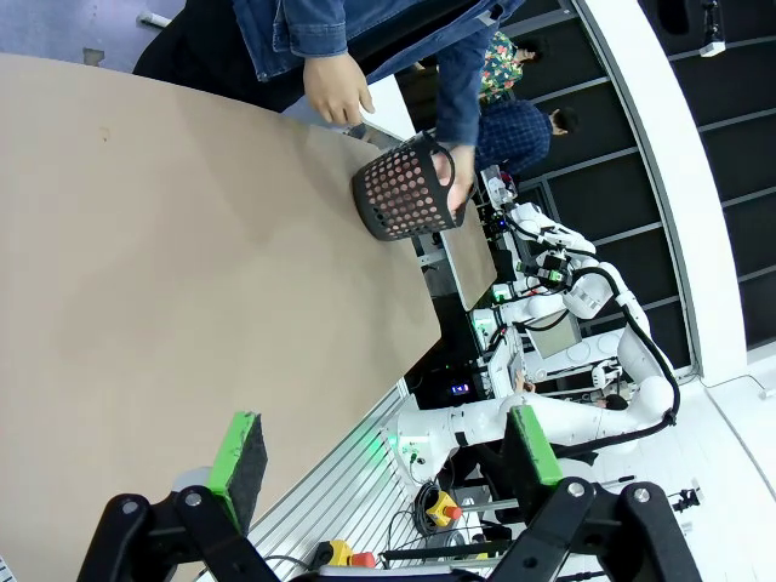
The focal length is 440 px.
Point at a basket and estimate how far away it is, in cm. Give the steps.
Position in the image: (405, 189)
Edge pixels: (394, 147), (418, 234)
Size in pixels = √((418 − 394)² + (234 − 147)²) = 90 px
Physical size ≈ 20.7 cm
Depth = focal length × physical size ÷ size in pixels = 440 × 20.7 ÷ 90 = 101.2 cm
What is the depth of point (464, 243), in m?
2.351
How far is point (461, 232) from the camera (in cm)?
234.3
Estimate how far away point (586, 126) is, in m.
3.928
